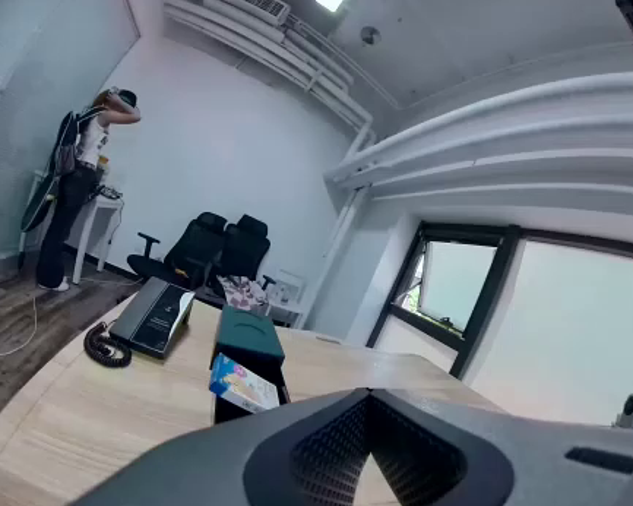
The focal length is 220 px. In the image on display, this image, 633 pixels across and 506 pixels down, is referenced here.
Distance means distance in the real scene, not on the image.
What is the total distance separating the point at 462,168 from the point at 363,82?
185.4 centimetres

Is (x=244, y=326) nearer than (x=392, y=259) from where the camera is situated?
Yes

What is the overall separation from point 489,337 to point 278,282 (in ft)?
6.584

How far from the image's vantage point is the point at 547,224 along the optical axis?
2.939 feet

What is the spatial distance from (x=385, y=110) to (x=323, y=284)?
2.370 metres

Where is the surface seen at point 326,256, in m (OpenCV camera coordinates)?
(0.110, 0.039, 2.467)

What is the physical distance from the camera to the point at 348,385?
22.23 inches

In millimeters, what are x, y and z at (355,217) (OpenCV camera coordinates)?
(469, -445, 2674)

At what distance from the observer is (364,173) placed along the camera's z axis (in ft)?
7.047

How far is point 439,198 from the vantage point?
5.191 ft

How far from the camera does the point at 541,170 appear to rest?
848 millimetres

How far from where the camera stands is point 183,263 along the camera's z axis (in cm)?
200.6

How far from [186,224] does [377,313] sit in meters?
2.208

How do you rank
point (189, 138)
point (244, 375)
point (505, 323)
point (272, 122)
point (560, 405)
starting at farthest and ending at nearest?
point (272, 122) > point (189, 138) > point (505, 323) > point (560, 405) > point (244, 375)

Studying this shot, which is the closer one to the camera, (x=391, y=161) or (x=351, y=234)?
(x=391, y=161)

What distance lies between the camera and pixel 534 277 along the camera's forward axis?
0.947 metres

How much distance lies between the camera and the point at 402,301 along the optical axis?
1983 mm

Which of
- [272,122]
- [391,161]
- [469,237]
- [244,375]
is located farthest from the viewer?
[272,122]

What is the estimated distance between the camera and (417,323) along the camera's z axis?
5.282 ft

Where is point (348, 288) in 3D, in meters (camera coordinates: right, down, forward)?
(0.319, 0.363, 2.209)

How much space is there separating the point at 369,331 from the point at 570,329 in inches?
63.35

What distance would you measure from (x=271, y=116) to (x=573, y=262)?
124.76 inches

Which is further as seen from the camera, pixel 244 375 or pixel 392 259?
pixel 392 259
